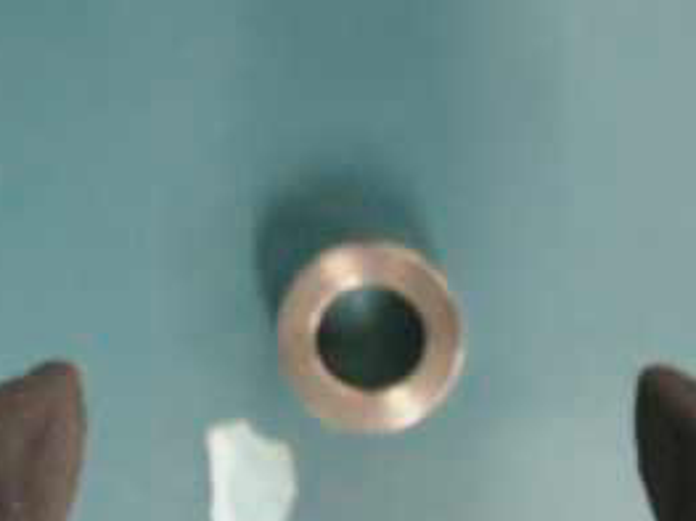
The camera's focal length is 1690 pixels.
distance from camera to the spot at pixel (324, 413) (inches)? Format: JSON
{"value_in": 8.6}
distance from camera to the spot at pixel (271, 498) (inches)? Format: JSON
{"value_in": 8.9}
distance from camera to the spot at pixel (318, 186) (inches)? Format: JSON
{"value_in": 8.8}
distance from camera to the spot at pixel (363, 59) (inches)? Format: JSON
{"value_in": 8.7}
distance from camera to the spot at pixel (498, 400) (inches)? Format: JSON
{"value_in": 8.8}
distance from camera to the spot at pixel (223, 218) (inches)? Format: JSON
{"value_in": 8.8}
